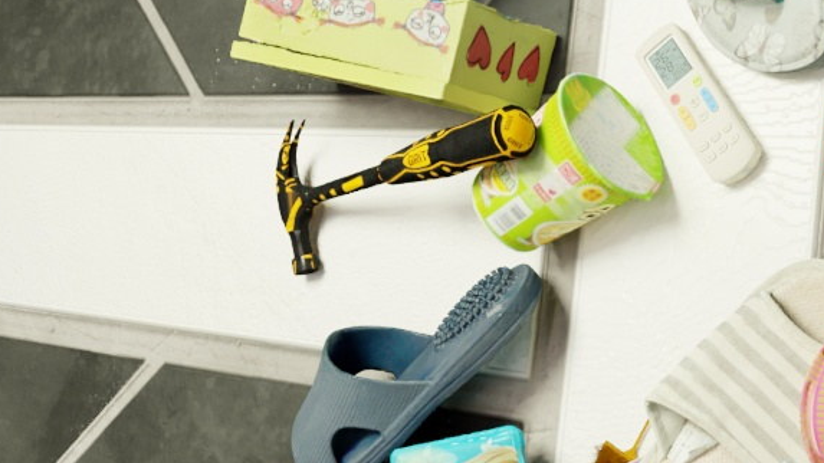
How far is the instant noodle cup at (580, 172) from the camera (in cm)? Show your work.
Endpoints: (634, 107), (501, 242)
Real size ≈ 13.1 cm
Apparent size = sqrt((634 - 501)^2 + (242 - 107)^2) = 190 px
Focal length ≈ 1320 px
Depth = focal length * real size / apparent size = 1320 * 13.1 / 190 = 91.0 cm
